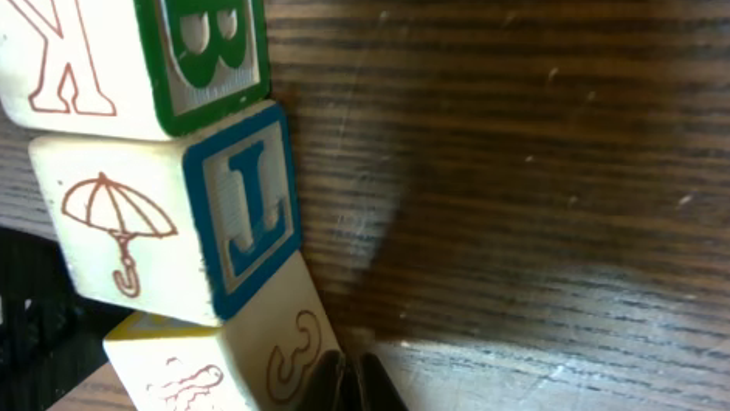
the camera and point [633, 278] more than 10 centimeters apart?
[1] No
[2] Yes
[1]
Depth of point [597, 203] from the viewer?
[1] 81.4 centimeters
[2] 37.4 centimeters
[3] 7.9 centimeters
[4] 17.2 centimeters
[3]
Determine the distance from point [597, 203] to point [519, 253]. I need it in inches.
0.6 inches.
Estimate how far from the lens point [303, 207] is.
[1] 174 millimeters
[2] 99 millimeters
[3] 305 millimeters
[2]
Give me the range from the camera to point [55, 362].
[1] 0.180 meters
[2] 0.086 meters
[2]
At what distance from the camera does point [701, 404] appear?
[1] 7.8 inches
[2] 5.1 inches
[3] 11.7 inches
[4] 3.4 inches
[4]
